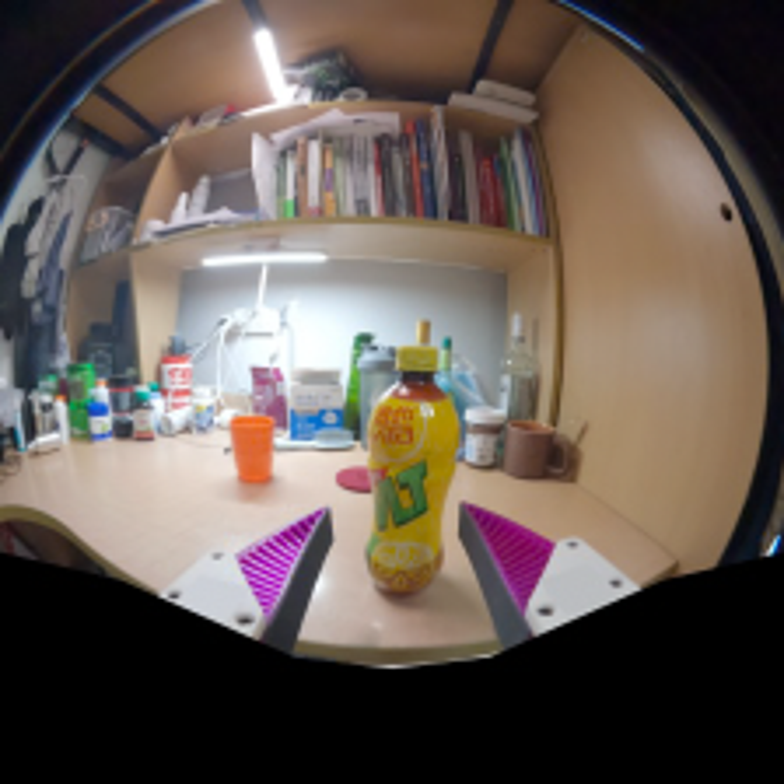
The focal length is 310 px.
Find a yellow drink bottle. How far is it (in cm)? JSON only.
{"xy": [414, 428], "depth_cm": 19.6}
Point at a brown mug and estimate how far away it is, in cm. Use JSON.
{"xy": [530, 446], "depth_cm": 48.9}
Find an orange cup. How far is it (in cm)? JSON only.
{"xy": [250, 435], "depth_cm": 41.0}
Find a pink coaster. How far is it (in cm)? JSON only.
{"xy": [355, 477], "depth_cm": 47.8}
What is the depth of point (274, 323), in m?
0.87
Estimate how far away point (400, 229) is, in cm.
53.6
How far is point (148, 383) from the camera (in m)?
0.64
